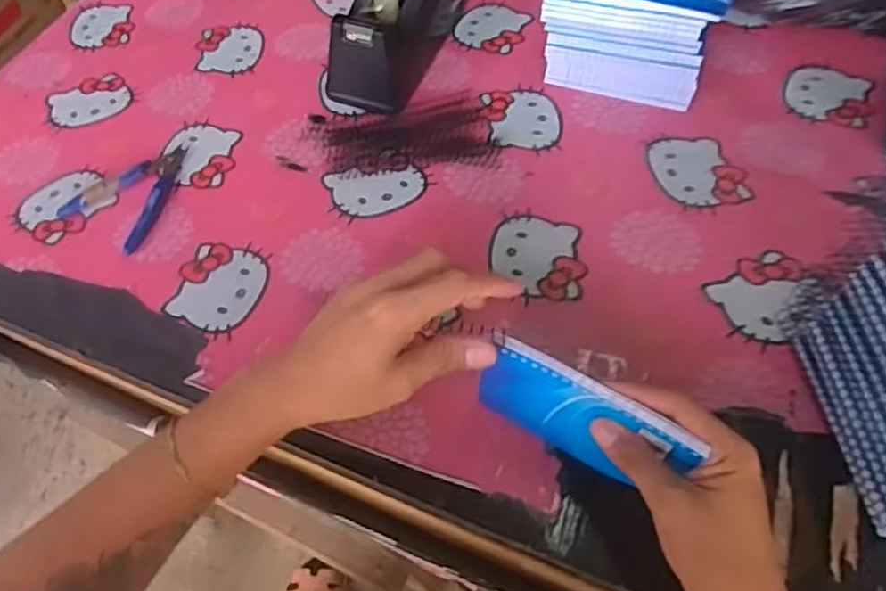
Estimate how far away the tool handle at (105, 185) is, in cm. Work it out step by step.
Edge pixels: (56, 216), (153, 161)
Actual size ≈ 9.8 cm
Size in pixels = √((153 - 56)² + (216 - 161)²) = 112 px
Focal length ≈ 710 px
Depth = focal length · actual size / size in pixels = 710 · 9.8 / 112 = 62.1 cm
